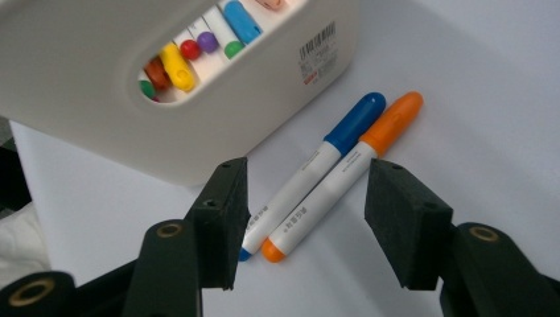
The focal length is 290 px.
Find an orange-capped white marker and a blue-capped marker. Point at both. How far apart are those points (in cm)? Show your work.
Orange-capped white marker: at (395, 120), depth ≈ 17.3 cm
Blue-capped marker: at (341, 140), depth ≈ 17.6 cm
Gap in the image plane ≈ 3.4 cm
Depth gap = 17.6 - 17.3 = 0.3 cm
Total distance = √(gap in the image plane² + depth gap²) = √(3.4² + 0.3²) = 3.4 cm
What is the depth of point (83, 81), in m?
0.090
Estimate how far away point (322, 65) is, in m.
0.170
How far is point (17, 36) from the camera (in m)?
0.072
